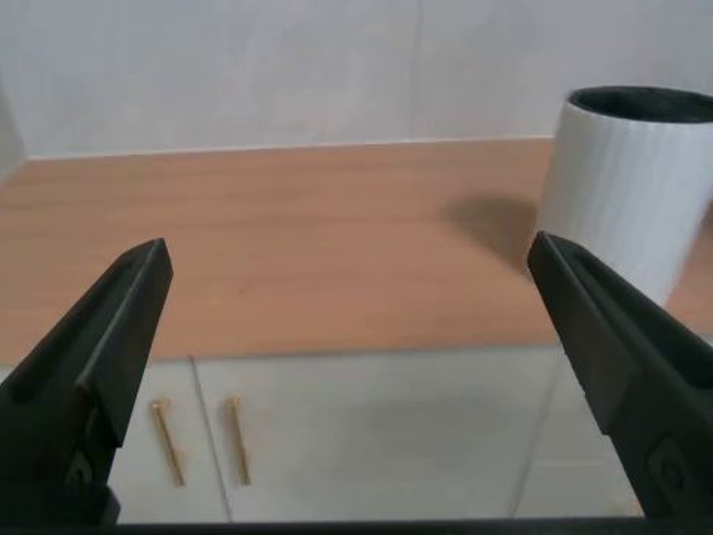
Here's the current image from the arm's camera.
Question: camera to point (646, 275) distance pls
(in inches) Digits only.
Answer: 19.6

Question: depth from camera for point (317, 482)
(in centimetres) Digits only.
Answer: 62.8

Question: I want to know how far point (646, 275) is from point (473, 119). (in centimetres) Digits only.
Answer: 57.6

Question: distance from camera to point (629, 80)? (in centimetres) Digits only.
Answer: 98.3

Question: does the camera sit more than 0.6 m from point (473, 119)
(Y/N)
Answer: Y

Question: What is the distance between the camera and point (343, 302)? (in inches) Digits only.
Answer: 20.4

